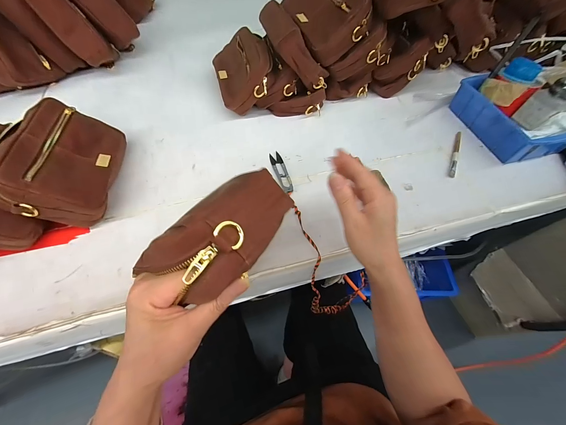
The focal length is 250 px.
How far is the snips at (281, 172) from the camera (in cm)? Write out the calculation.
Edges: (271, 154), (288, 193)
Physical size parallel to the image plane ~ 7.8 cm
Apparent size = sqrt((288 - 271)**2 + (193 - 154)**2) = 43 px
Distance = focal length * physical size / apparent size = 250 * 7.8 / 43 = 45.3 cm
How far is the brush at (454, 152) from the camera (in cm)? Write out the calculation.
Edges: (458, 131), (451, 178)
Physical size parallel to the image plane ~ 9.1 cm
Apparent size = sqrt((458 - 451)**2 + (178 - 131)**2) = 48 px
Distance = focal length * physical size / apparent size = 250 * 9.1 / 48 = 47.4 cm
